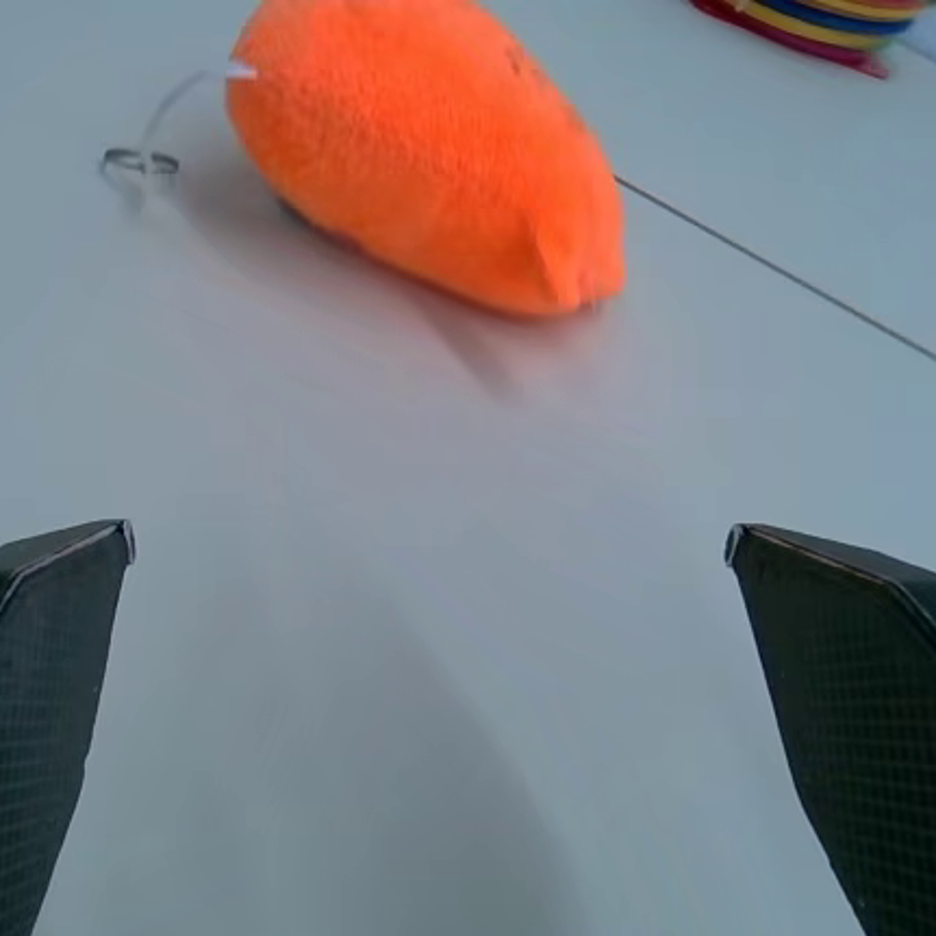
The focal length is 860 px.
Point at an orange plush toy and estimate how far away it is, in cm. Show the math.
Pixel: (400, 120)
Edges: (238, 45), (621, 219)
Apparent size = √((621 − 238)² + (219 − 45)²) = 421 px
Physical size ≈ 10.3 cm
Distance from the camera = focal length × physical size ÷ apparent size = 860 × 10.3 ÷ 421 = 21.0 cm
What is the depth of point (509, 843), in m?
0.13
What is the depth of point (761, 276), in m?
0.29
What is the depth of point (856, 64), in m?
0.49
